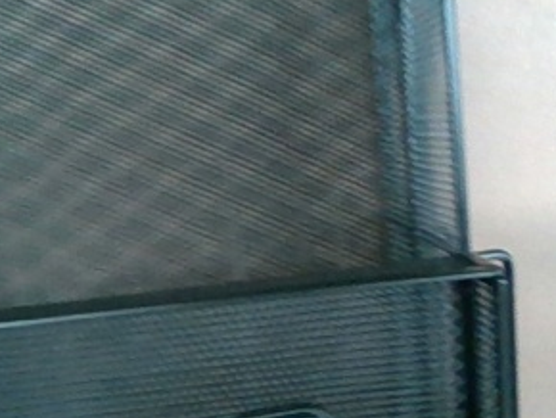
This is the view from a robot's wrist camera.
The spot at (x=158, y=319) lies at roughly 0.23 m from the camera.
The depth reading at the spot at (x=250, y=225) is 0.37 m.
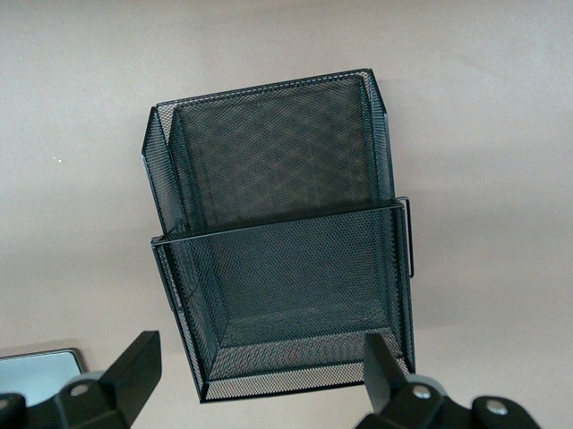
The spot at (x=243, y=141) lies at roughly 0.46 m from the camera.
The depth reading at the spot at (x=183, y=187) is 0.44 m.
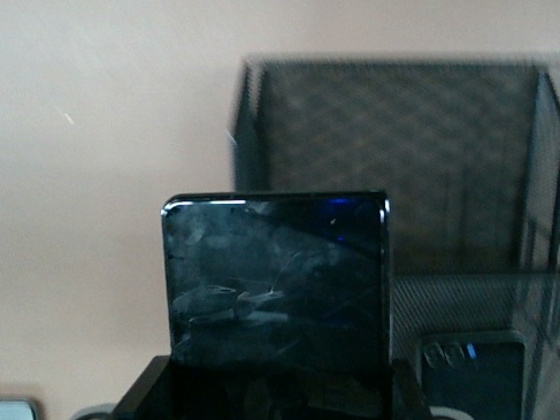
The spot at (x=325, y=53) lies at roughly 0.38 m from the camera.
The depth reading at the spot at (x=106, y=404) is 0.48 m.
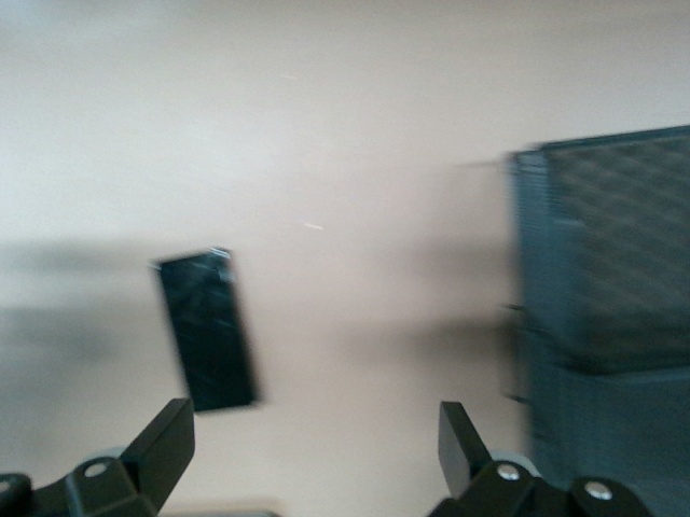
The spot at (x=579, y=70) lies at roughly 0.35 m from the camera.
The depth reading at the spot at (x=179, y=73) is 0.37 m.
